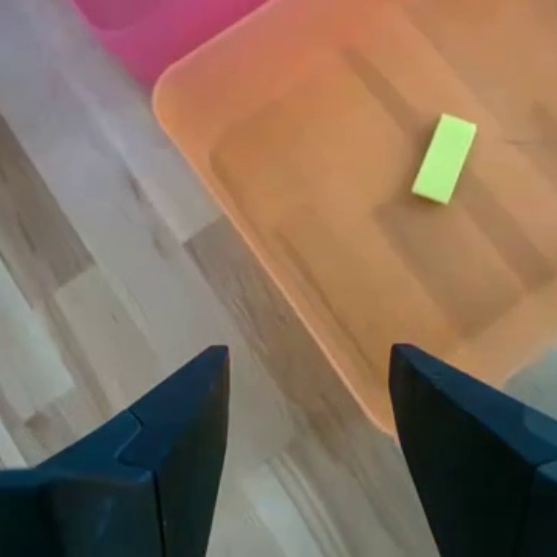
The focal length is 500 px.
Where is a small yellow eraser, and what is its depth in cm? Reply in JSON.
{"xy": [435, 183], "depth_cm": 26.0}
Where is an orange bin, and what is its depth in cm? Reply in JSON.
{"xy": [300, 105], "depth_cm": 27.9}
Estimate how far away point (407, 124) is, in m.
0.274
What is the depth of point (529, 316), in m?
0.257
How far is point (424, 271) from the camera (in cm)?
26.4
